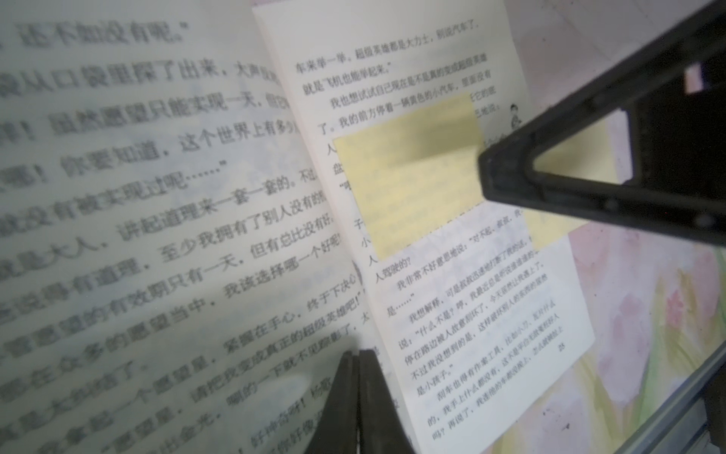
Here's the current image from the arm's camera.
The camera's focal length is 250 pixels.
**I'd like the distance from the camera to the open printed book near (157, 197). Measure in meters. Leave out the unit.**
0.070

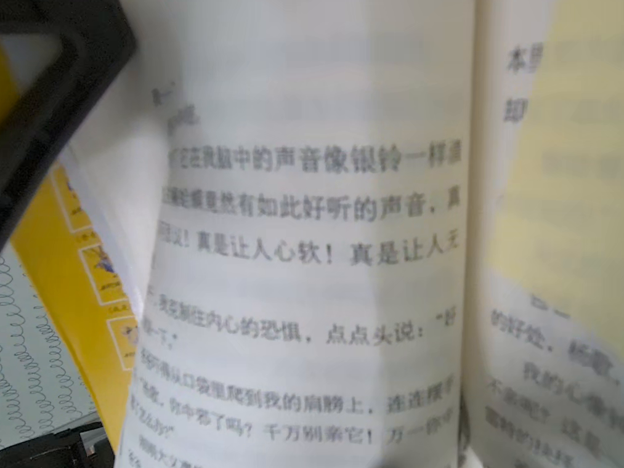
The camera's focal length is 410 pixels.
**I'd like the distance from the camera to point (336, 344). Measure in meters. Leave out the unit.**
0.089

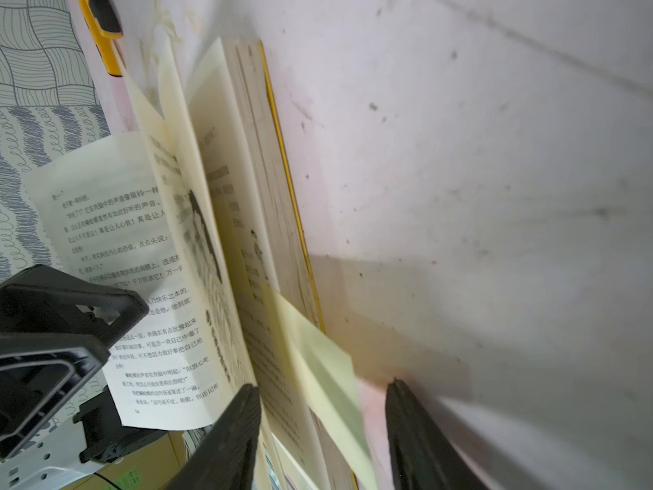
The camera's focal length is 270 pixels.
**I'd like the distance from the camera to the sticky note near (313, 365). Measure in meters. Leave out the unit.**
0.103

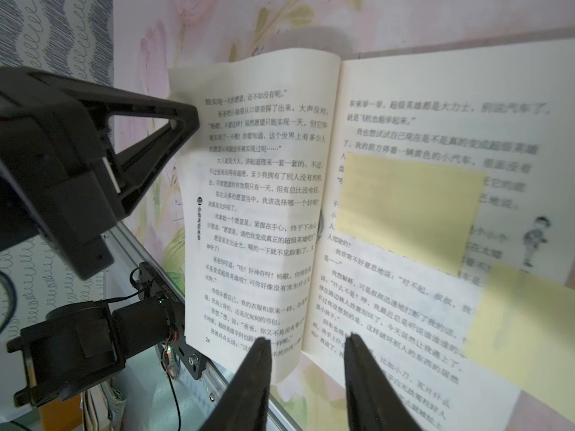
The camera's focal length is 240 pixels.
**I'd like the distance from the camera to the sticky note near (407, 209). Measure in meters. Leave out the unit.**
0.132

